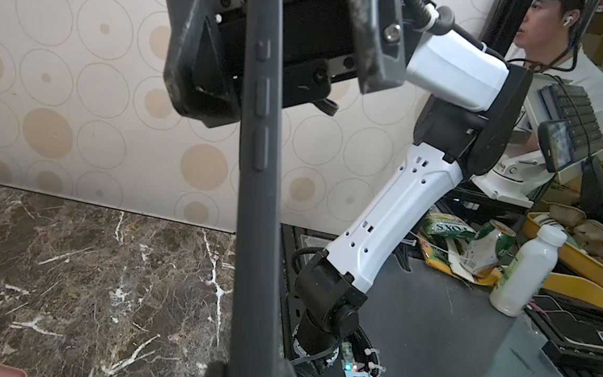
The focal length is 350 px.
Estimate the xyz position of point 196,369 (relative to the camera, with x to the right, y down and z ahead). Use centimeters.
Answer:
(-14.3, 22.6, 46.4)

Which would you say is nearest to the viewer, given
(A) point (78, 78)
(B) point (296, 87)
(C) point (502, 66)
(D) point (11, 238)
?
(B) point (296, 87)

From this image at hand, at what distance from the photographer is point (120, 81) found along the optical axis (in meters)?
0.646

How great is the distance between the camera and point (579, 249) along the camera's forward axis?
132.6 centimetres

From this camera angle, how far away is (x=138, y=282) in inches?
21.59

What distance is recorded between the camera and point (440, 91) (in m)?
0.391

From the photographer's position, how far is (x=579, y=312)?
1.052m

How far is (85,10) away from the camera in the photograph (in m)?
0.585

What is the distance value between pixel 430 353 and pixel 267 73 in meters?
0.648

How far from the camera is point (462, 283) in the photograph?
850mm

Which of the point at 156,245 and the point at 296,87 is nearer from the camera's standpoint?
the point at 296,87

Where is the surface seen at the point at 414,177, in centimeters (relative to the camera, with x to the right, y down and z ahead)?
(13.7, -1.4, 47.5)

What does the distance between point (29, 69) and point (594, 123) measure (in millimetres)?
1214

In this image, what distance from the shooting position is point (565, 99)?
0.781 metres

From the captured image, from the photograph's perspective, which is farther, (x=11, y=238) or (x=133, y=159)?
(x=133, y=159)

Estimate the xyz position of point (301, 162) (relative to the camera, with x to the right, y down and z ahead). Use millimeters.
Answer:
(-7, -53, 772)

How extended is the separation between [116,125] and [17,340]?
0.411 meters

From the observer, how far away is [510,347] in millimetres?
718

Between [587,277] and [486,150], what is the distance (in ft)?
3.617

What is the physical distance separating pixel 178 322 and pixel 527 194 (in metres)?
1.295

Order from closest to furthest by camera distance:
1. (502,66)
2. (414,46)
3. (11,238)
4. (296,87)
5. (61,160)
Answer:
(296,87) → (414,46) → (502,66) → (11,238) → (61,160)

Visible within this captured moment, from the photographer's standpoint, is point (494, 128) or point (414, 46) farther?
point (494, 128)

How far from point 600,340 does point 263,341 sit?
3.794 ft
